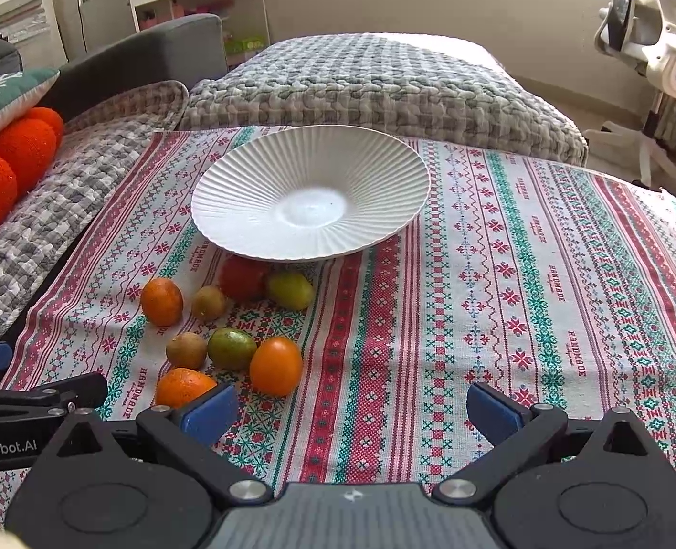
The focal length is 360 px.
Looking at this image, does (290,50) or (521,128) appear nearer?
(521,128)

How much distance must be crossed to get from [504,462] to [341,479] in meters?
0.143

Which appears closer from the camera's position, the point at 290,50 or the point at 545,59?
the point at 290,50

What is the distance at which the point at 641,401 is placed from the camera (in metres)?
0.176

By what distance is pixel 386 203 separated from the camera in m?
0.302

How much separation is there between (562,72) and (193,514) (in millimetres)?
2187

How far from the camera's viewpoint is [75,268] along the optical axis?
1.013 feet

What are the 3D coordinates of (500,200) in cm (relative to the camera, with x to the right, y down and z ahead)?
(16.8, -7.9, 33.7)

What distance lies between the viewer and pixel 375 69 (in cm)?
46.1

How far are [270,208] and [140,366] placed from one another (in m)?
0.184

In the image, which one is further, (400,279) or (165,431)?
(400,279)

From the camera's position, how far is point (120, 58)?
0.454m

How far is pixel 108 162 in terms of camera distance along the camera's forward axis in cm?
39.9

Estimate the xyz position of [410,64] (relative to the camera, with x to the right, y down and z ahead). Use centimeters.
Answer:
(10.9, -33.3, 48.1)

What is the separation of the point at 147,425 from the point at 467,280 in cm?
24.6

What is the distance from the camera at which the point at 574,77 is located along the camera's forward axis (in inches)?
55.55

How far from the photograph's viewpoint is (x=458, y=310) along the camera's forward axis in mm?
245
